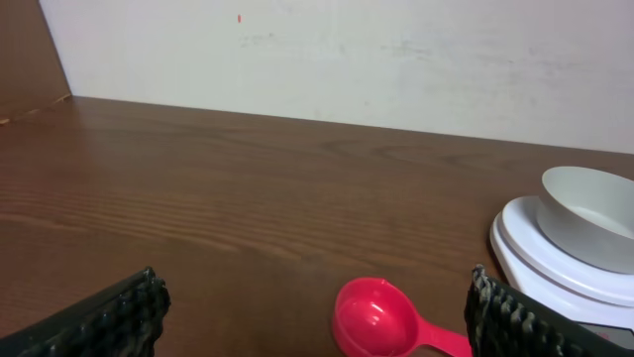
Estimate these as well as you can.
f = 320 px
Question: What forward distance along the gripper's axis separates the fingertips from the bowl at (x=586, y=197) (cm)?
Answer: Around 21.4cm forward.

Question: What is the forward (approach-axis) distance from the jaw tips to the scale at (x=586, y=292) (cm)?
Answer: 12.5cm from the fingertips.

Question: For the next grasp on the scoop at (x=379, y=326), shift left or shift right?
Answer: Right, judging by the image.

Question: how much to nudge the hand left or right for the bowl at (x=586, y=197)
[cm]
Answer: I'd say 27.4cm to the right.

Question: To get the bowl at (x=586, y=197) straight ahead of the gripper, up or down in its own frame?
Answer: Shift down.

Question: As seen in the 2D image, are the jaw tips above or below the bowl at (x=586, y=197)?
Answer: In the 2D image, the jaw tips are below the bowl at (x=586, y=197).

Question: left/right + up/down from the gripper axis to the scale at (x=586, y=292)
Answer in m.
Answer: Move 0.221m to the right and 0.127m down.

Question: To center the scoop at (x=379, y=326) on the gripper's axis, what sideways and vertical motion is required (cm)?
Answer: Go 4.8cm to the right and 14.2cm down.

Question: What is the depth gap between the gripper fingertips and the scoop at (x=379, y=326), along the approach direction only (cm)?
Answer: Around 10.4cm to go.

